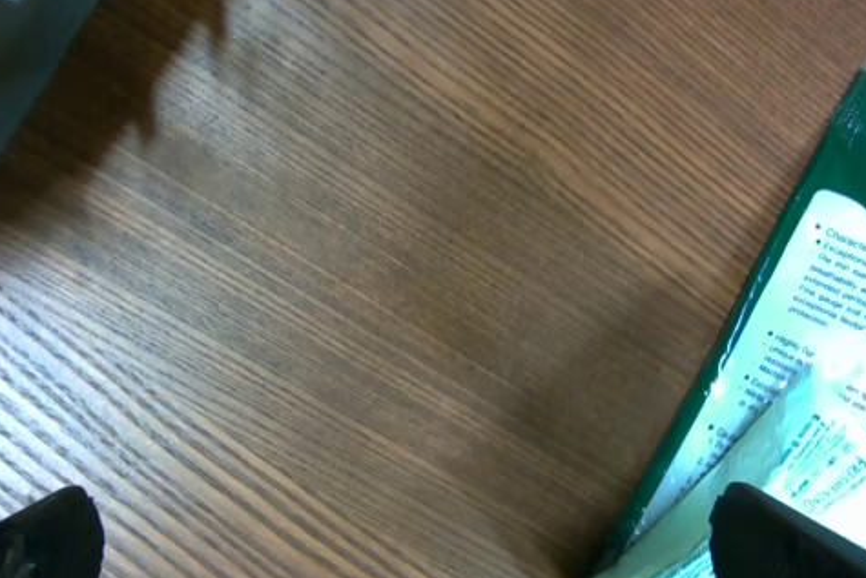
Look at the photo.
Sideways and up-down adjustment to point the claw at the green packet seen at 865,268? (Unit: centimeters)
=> 13.7 cm right, 0.6 cm up
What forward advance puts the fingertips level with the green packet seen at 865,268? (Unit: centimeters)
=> about 9.2 cm
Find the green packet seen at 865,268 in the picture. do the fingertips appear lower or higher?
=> lower
